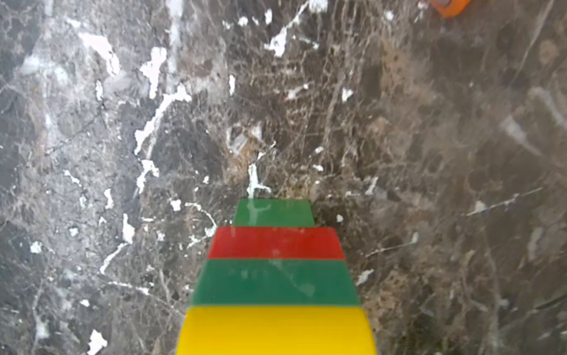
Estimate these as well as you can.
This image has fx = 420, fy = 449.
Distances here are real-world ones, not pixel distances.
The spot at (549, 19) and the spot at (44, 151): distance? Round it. 22 cm
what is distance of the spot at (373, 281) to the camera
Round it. 20 cm
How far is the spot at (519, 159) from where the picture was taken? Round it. 19 cm
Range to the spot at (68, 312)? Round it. 20 cm
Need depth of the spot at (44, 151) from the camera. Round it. 18 cm
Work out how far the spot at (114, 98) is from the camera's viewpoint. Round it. 18 cm
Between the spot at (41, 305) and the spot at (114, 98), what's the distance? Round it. 10 cm
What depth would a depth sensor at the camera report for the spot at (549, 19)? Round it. 18 cm
